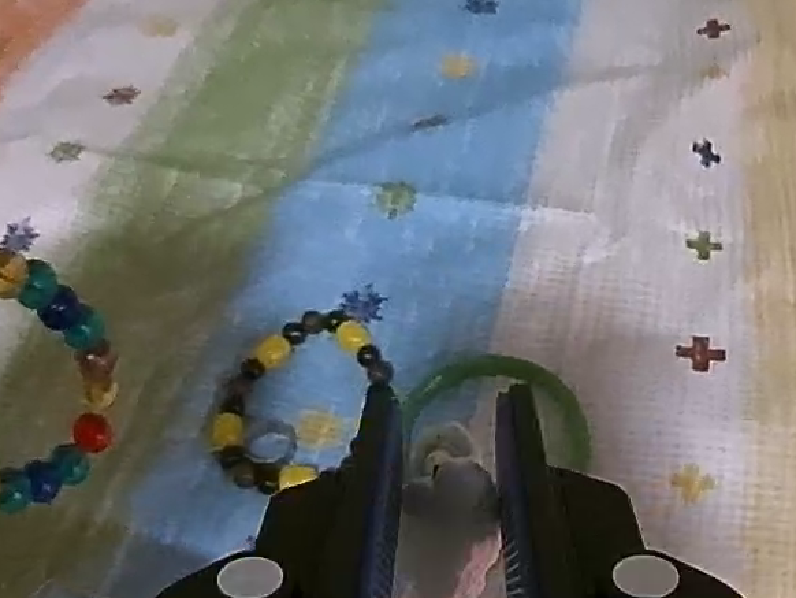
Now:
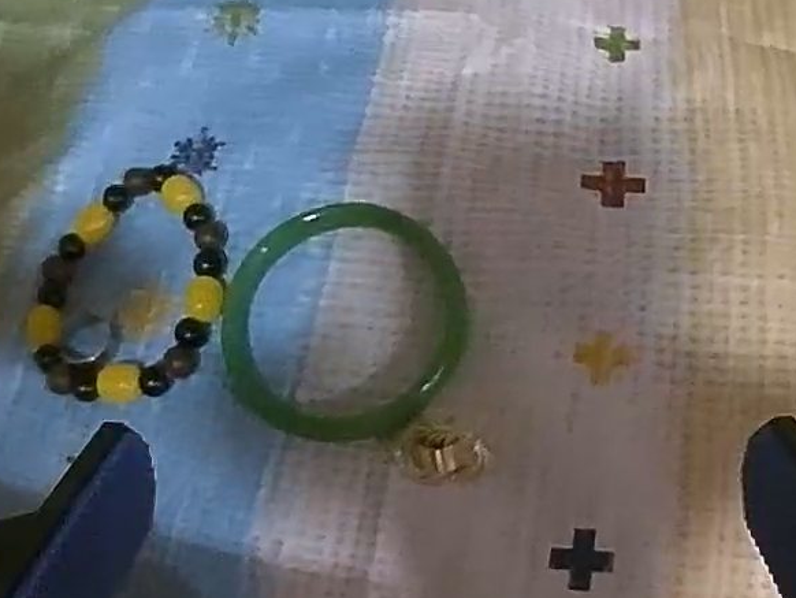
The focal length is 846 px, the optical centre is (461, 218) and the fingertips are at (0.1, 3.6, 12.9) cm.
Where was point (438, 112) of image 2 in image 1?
[563, 292]
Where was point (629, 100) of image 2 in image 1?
[712, 290]
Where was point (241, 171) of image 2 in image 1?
[403, 323]
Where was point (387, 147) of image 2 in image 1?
[524, 316]
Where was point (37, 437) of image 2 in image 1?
[219, 519]
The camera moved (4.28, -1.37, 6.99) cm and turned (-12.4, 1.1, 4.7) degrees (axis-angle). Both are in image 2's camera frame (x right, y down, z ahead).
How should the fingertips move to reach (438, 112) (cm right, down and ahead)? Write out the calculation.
In image 1: (563, 292)
Lens distortion: small
Without the rotation = (563, 292) rotated by (12.4, -1.1, -4.7) degrees = (545, 100)
Disparity in x = 545 - 438 = 107 px
Pixels from centre = 545 - 461 = 84 px
Depth = (focal length · move right - pixels from centre · move ahead) / disparity = (846 · 4.28 - 84 · 6.99) / 107 = (3620.88 - 587.16) / 107 = 3033.72 / 107 = 28.4 cm
Right of the camera = (x - centre x) · depth / focal length = (438 - 461) · 28.4 / 846 = -0.8 cm
Down from the camera = (y - centre y) · depth / focal length = (112 - 218) · 28.4 / 846 = -3.6 cm
From the fingertips = (right, down, depth) - fingertips = (-0.8, -3.6, 28.4) - (0.1, 3.6, 12.9) = (-0.9, -7.2, 15.5) cm
Would the fingertips close on that exact spot? no
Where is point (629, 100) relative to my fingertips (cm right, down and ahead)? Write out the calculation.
In image 1: (712, 290)
Lens distortion: too large to triangulate
Depth ≈ 27.6 cm
Right of the camera = (x - centre x) · depth / focal length = (629 - 461) · 27.6 / 846 = 5.5 cm
Down from the camera = (y - centre y) · depth / focal length = (100 - 218) · 27.6 / 846 = -3.8 cm
From the fingertips = (right, down, depth) - fingertips = (5.5, -3.8, 27.6) - (0.1, 3.6, 12.9) = (5.4, -7.4, 14.7) cm
Would the fingertips close on that exact spot? no
